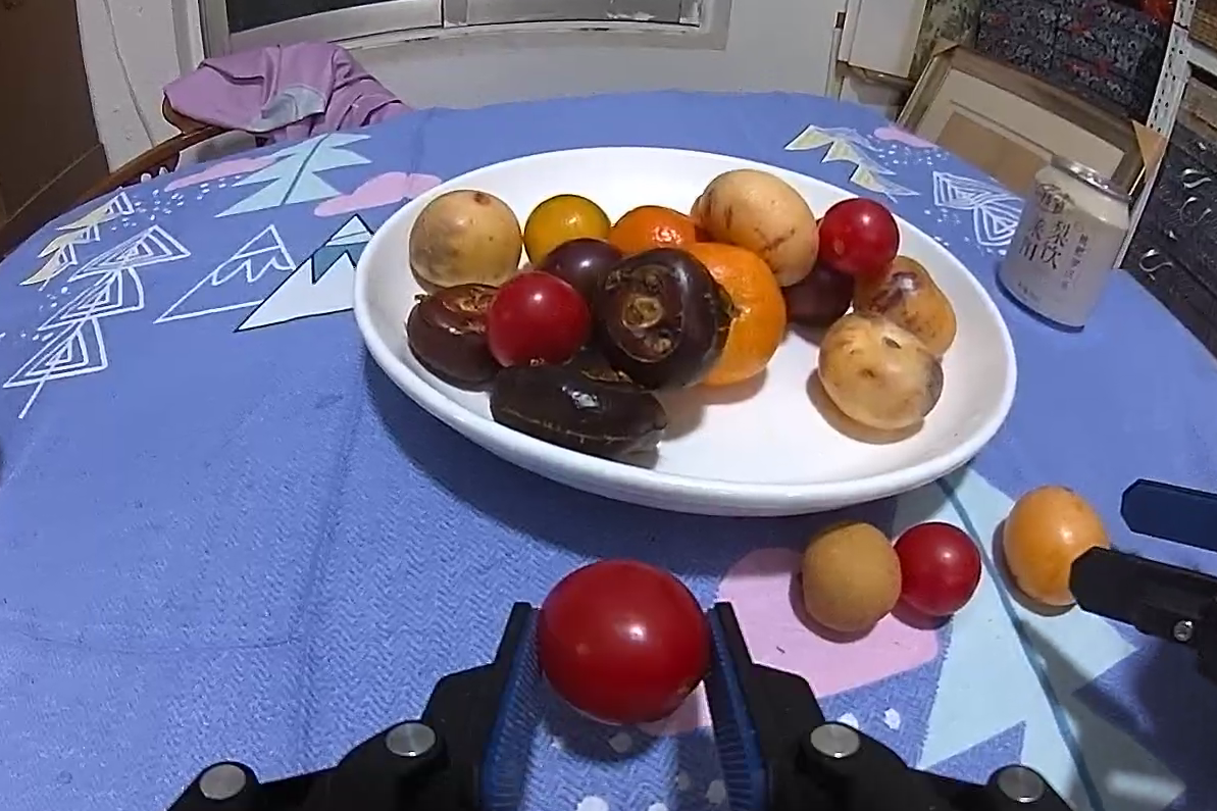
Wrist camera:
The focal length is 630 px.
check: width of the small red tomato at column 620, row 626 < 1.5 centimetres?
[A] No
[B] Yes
[A]
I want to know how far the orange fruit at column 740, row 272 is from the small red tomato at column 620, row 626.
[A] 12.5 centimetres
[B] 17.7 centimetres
[A]
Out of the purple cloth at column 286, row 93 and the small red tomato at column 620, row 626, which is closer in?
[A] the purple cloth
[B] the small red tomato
[B]
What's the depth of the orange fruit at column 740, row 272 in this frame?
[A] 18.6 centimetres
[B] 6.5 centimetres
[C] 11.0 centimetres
[A]
